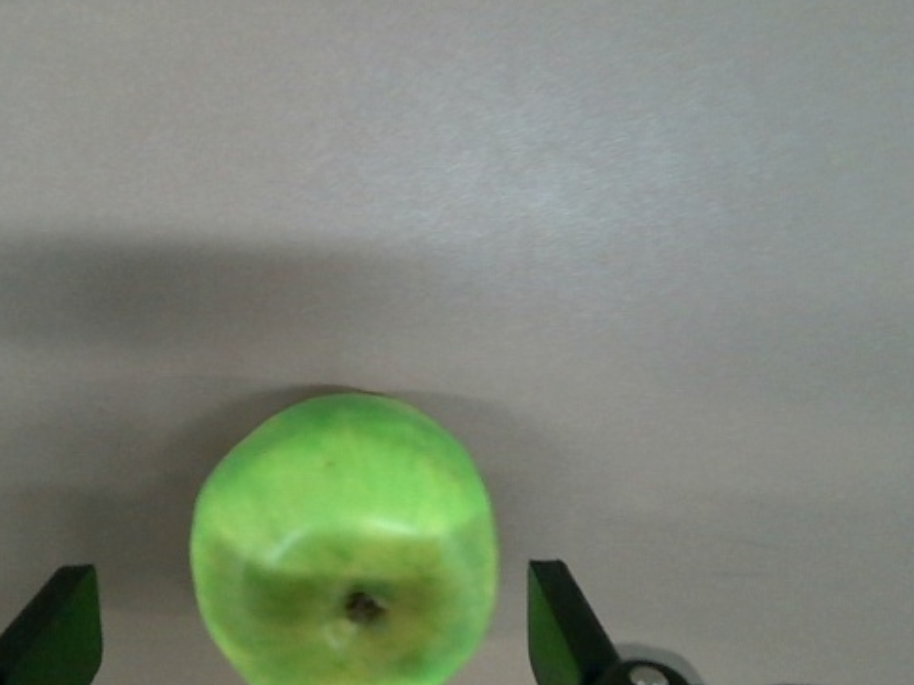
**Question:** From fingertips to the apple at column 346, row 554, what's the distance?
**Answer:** I'd put it at 1 centimetre.

